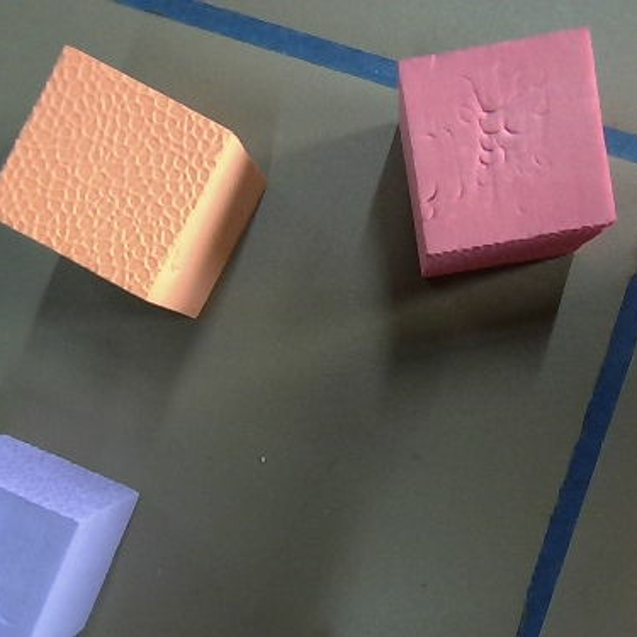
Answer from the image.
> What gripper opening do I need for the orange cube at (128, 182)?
7.9 centimetres
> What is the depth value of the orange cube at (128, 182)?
24.7 centimetres
